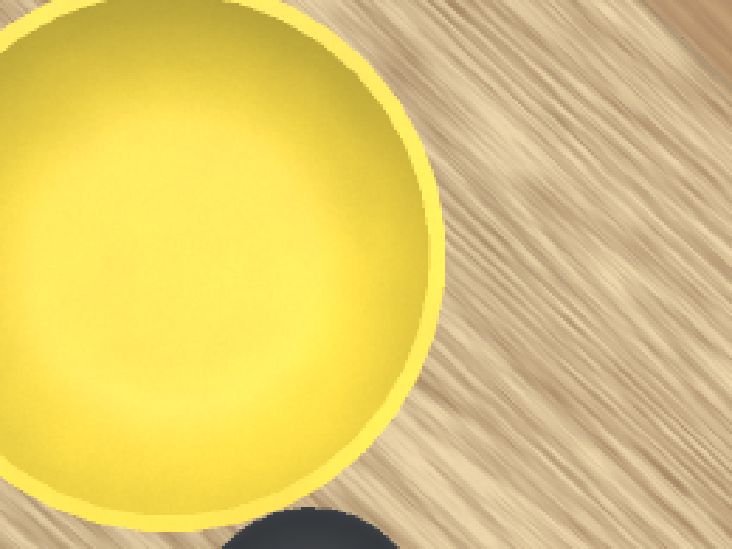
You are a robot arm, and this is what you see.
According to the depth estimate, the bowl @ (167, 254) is 23.1 centimetres from the camera.
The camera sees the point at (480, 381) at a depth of 24.0 centimetres.
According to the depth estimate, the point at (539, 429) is 24.1 centimetres from the camera.
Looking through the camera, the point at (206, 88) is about 23.0 centimetres away.
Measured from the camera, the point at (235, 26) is 22.1 centimetres away.
